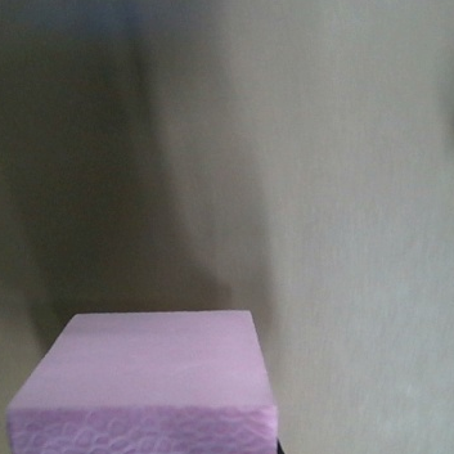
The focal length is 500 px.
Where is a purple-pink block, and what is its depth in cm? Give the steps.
Pixel: (143, 422)
Endpoints: (11, 436), (277, 430)
Span in the image = √((277 - 11)² + (436 - 430)²) = 266 px
True span ≈ 5.6 cm
Depth = focal length · true span / span in the image = 500 · 5.6 / 266 = 10.5 cm
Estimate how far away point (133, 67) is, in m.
0.179
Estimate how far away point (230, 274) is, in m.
0.186
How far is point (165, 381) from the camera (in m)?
0.114
